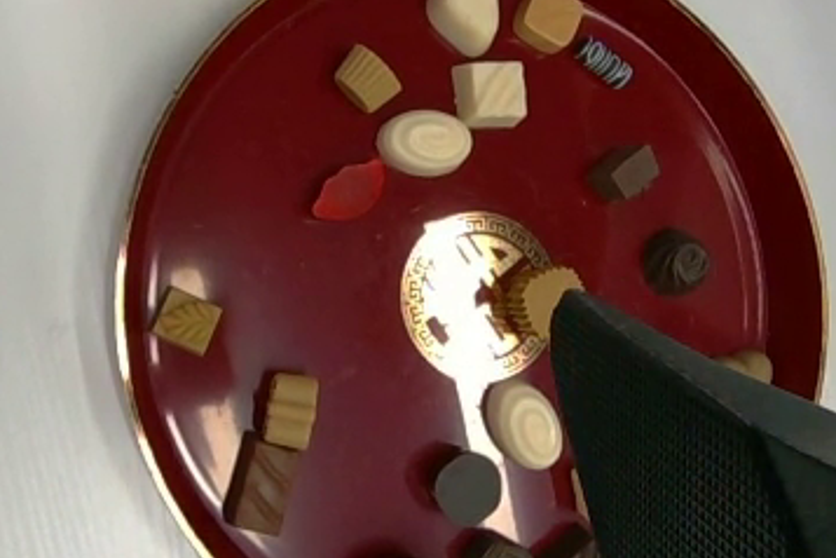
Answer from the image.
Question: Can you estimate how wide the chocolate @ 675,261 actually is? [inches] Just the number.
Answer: 1.1

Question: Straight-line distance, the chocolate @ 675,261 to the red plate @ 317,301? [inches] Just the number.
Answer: 6.1

